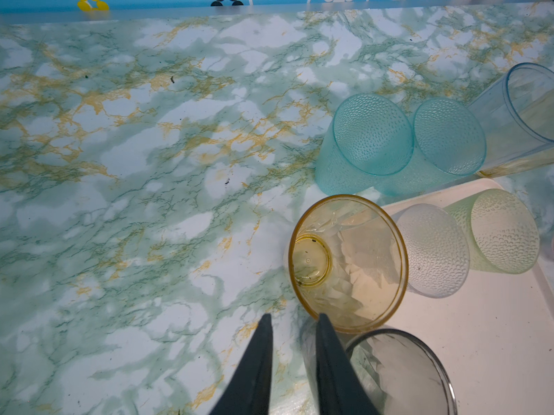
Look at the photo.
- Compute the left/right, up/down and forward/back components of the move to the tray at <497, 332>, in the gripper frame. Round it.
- The hand-frame displacement from the fingertips to the tray at <497, 332> is 26 cm to the right, 20 cm down and 13 cm forward.
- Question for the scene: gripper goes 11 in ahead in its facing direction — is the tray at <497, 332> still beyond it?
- Nope.
